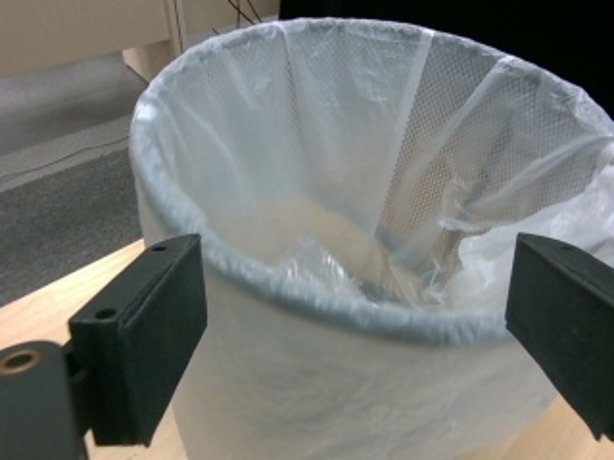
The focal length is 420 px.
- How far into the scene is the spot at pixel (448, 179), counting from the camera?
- Looks like 0.31 meters.
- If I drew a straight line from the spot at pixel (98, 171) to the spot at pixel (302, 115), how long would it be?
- Roughly 1.39 meters in a straight line.
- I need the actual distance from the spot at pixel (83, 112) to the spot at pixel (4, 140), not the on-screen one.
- Just about 0.30 meters.
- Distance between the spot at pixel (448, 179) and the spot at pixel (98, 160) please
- approx 1.50 meters
